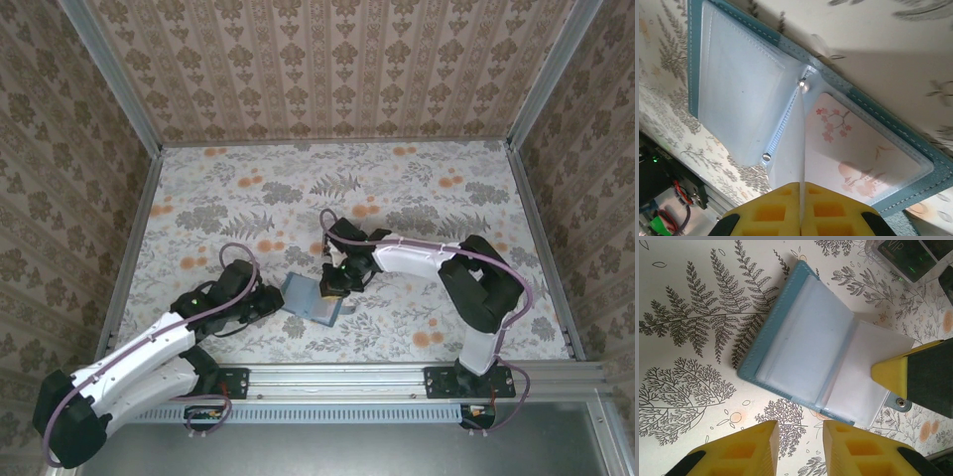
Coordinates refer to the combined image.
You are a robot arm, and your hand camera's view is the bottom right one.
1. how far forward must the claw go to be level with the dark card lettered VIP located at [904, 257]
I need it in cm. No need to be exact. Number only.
17
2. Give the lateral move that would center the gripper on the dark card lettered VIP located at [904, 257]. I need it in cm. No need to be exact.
right: 12
